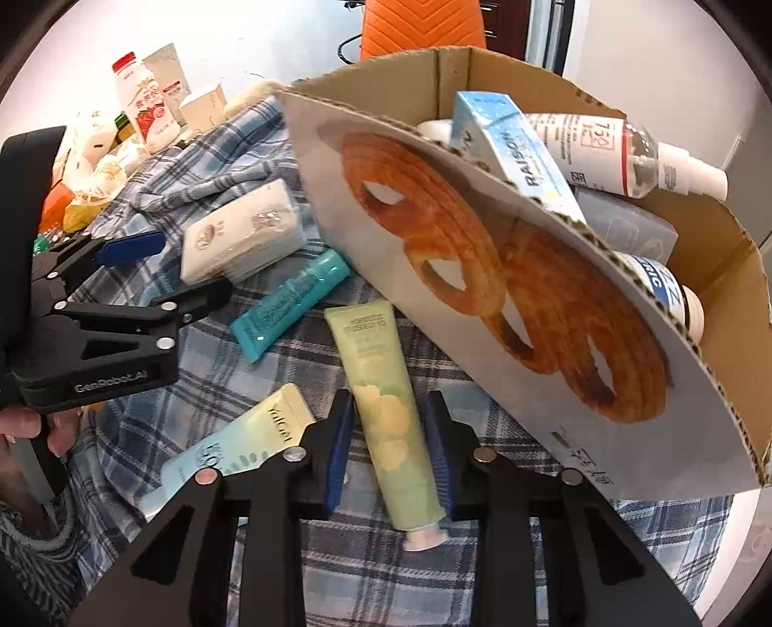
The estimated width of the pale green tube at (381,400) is 0.02 m.
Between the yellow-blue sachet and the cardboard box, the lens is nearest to the cardboard box.
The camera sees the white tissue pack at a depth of 0.14 m.
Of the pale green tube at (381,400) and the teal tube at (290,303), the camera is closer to the pale green tube.
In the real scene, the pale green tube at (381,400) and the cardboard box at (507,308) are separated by 0.06 m, point to point.
